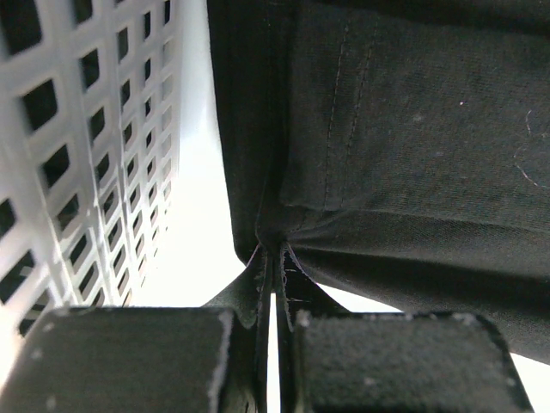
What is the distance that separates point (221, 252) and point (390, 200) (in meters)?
0.096

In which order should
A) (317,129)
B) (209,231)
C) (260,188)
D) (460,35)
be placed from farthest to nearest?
(209,231) > (260,188) > (317,129) > (460,35)

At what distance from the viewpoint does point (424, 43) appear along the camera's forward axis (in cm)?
8.5

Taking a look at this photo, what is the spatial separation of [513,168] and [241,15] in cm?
9.0

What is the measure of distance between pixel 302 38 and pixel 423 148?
48mm

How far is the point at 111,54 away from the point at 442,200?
9.9 centimetres

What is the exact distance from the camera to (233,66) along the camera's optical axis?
10.4 centimetres

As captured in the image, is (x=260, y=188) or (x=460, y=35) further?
(x=260, y=188)

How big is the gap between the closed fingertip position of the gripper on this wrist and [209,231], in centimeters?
3.7

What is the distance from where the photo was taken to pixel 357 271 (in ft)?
0.473

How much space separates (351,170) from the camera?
0.110m

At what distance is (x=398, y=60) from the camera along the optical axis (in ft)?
0.292

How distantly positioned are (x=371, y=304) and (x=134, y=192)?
4.68 inches

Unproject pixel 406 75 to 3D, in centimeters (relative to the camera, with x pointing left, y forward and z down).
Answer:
(-3.5, 9.1, -3.6)

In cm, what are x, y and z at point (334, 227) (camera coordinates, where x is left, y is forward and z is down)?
(-2.2, 13.1, 0.7)

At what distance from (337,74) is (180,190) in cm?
9.0

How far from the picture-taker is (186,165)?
143 millimetres

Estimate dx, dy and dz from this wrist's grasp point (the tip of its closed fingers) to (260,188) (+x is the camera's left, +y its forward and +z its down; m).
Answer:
(0.005, -0.024, -0.026)

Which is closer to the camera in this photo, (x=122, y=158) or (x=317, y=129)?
(x=122, y=158)

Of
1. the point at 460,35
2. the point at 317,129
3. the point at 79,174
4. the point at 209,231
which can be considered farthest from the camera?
the point at 209,231

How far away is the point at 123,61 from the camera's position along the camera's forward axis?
0.069 metres

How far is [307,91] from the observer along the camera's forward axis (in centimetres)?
9.9

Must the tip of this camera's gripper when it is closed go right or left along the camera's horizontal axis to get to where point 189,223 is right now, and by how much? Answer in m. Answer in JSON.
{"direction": "left", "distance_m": 0.042}

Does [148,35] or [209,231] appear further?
[209,231]

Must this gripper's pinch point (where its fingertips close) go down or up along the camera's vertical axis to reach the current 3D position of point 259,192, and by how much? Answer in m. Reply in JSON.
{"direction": "up", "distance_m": 0.024}

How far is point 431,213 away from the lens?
11.1 cm

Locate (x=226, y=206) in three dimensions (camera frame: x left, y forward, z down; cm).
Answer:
(2.3, 15.2, -0.1)
